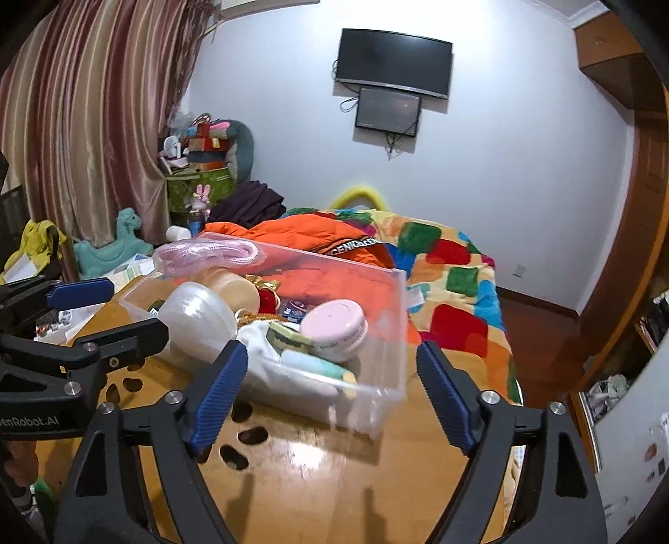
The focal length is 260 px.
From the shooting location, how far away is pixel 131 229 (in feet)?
4.663

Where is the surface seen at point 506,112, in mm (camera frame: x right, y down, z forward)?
(1161, -1083, 1131)

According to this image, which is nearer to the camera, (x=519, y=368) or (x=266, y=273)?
(x=266, y=273)

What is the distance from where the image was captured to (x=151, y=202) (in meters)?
1.537

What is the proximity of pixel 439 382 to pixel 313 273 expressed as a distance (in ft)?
0.756

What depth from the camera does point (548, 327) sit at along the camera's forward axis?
1452 mm

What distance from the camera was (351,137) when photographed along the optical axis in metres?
1.549

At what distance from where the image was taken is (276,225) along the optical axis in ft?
1.422

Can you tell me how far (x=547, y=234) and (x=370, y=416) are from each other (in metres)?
2.080

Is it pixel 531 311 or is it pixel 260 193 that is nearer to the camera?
pixel 260 193

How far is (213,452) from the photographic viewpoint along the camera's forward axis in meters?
0.159

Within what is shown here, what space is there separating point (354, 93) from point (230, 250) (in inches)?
65.97

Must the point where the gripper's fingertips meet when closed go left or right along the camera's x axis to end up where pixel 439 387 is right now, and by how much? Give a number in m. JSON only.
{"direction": "right", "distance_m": 0.040}

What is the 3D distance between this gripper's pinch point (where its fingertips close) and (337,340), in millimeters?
80

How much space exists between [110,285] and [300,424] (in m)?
0.193

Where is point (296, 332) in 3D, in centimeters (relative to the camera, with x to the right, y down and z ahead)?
(-2.7, 4.5, 20.8)

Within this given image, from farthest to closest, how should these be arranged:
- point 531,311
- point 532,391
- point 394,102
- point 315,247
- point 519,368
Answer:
1. point 531,311
2. point 394,102
3. point 519,368
4. point 532,391
5. point 315,247

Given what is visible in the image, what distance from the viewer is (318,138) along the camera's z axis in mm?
1603

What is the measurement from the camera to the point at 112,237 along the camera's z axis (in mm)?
1368

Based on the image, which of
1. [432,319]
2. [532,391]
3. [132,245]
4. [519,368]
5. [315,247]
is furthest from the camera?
[132,245]

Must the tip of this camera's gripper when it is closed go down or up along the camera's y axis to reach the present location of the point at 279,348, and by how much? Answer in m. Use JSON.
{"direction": "down", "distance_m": 0.021}

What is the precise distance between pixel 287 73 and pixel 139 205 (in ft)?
4.697

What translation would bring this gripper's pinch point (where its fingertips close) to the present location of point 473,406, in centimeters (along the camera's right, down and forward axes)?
(4.5, 0.5, -6.3)

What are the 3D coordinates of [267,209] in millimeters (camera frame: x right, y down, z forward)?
(-284, -311, 1131)

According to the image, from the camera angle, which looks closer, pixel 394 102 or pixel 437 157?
pixel 394 102

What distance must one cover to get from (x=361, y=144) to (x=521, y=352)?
1696mm

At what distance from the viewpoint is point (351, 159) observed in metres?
1.623
